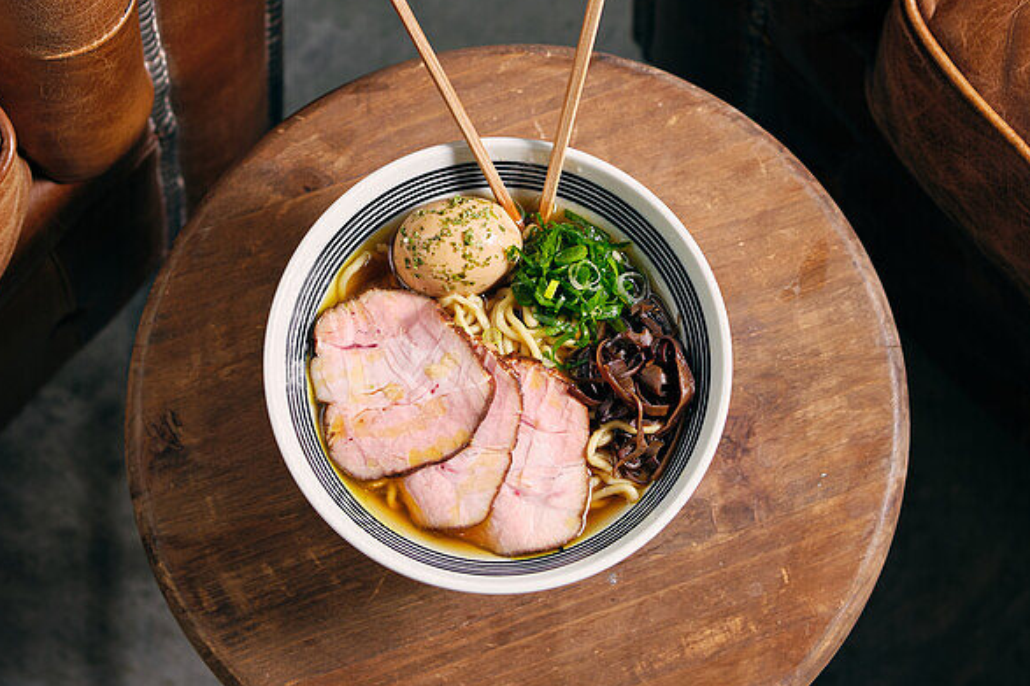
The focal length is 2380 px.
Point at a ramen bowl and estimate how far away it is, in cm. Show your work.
Location: (523, 183)
Opposite edges: (269, 418), (722, 299)
Size in pixels = sqrt((722 - 269)^2 + (418 - 299)^2) = 468 px
True size: about 20.3 cm
Distance = focal length * true size / size in pixels = 2380 * 20.3 / 468 = 103.2 cm
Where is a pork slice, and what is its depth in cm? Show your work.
Location: (395, 385)
Opposite edges: (365, 292), (422, 464)
Size in pixels = sqrt((422 - 365)^2 + (464 - 292)^2) = 181 px
True size: about 8.0 cm
Distance = focal length * true size / size in pixels = 2380 * 8.0 / 181 = 105.2 cm
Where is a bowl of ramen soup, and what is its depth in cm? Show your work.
Location: (497, 369)
Opposite edges: (265, 357), (729, 379)
Size in pixels = sqrt((729 - 265)^2 + (379 - 357)^2) = 465 px
True size: about 20.5 cm
Distance = focal length * true size / size in pixels = 2380 * 20.5 / 465 = 104.9 cm
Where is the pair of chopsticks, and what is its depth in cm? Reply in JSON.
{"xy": [443, 74], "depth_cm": 106.1}
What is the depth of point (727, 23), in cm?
138.7
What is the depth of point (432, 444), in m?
1.049
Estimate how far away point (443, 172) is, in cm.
109.2
